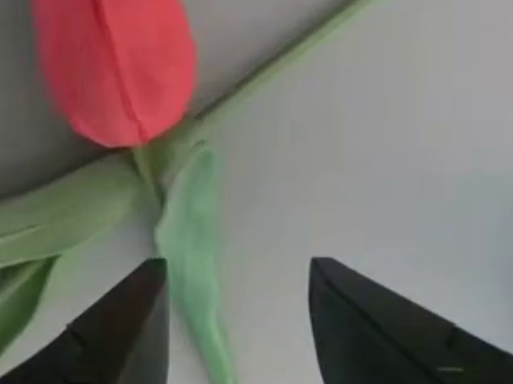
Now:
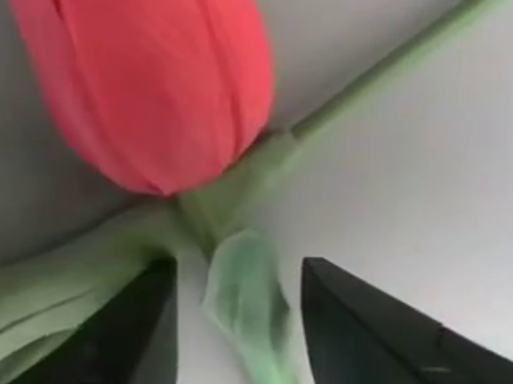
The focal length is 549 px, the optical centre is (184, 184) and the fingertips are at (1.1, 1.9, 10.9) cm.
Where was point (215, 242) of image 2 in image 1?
[163, 186]
